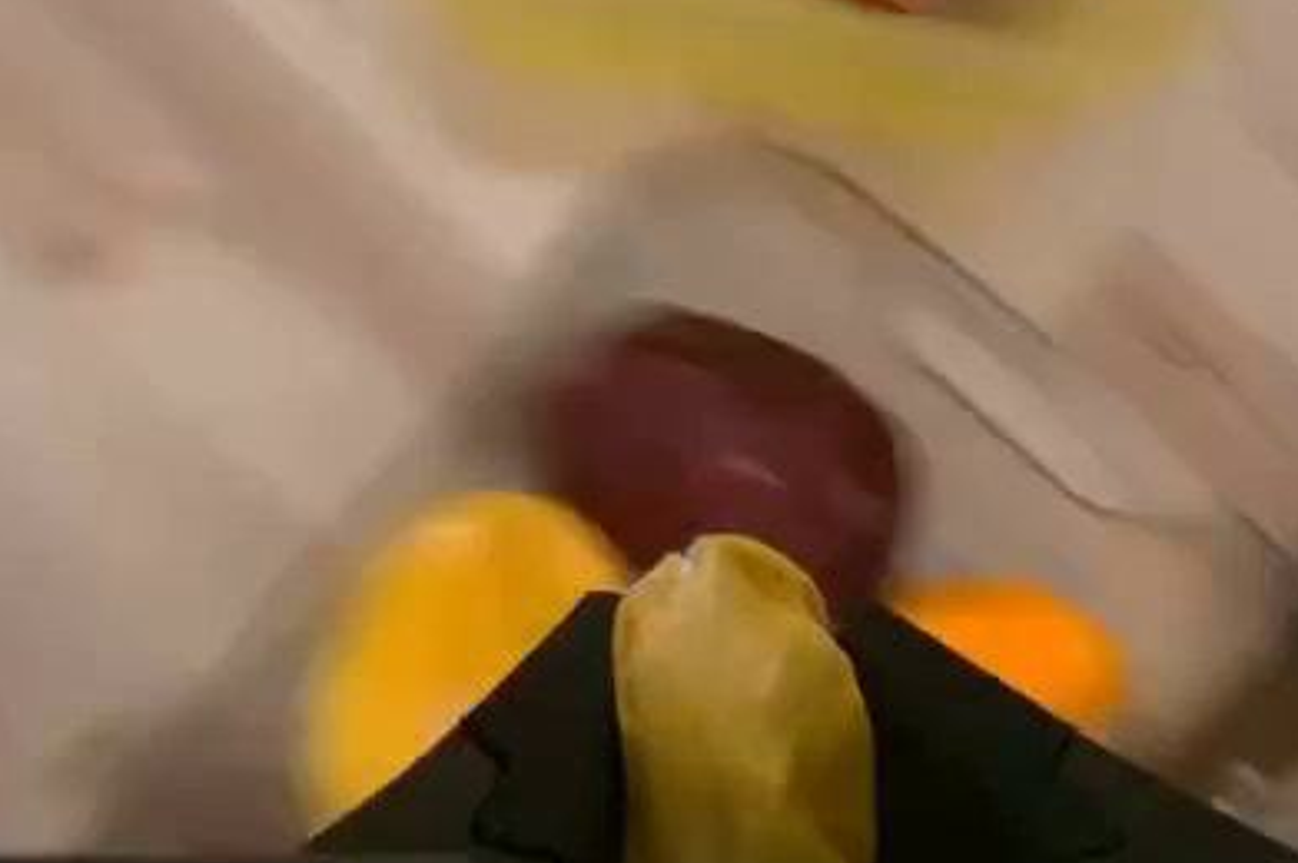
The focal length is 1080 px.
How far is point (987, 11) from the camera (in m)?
0.295
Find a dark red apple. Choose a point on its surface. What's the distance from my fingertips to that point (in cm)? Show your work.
Where the fingertips would meet: pixel (735, 640), depth ≈ 10.9 cm
Dark red apple: pixel (712, 436), depth ≈ 22.4 cm
Ahead = object depth - fingertip depth = 22.4 - 10.9 = 11.5 cm
Right of the fingertips ≈ 0.6 cm
Down from the fingertips ≈ -2.3 cm
Total distance = √(ahead² + right² + down²) = √(11.5² + 0.6² + (-2.3)²) = 11.7 cm
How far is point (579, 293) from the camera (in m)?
0.290
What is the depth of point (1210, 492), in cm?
29.9
